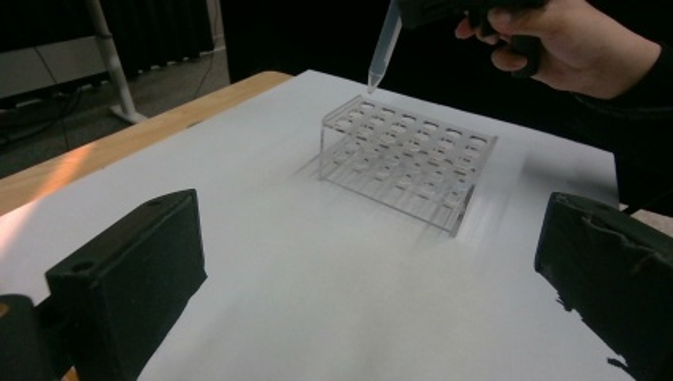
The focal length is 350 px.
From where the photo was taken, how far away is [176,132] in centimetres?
47.8

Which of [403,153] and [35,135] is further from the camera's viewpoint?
[35,135]

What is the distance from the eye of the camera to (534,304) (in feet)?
0.882

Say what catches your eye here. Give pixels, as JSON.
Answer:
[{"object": "clear rack", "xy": [408, 159]}]

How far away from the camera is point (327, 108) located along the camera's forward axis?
20.58 inches

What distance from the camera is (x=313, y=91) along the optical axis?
22.40 inches

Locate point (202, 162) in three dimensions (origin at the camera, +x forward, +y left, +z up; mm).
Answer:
(391, 152, 32)

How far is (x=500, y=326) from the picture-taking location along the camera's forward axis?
0.828 ft

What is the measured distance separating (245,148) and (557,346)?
1.183 ft

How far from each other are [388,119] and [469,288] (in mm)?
177

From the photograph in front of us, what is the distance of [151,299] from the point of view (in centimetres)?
7.0

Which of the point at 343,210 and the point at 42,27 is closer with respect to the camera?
the point at 343,210

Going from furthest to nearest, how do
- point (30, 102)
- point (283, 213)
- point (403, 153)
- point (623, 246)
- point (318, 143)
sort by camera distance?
point (30, 102) > point (318, 143) > point (283, 213) > point (403, 153) > point (623, 246)

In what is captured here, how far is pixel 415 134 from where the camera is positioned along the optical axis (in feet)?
1.100

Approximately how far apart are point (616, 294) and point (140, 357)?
95mm

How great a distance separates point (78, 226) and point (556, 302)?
40.8 centimetres

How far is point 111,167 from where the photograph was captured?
0.373 metres

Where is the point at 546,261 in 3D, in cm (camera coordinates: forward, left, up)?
(8.6, -5.3, -1.8)
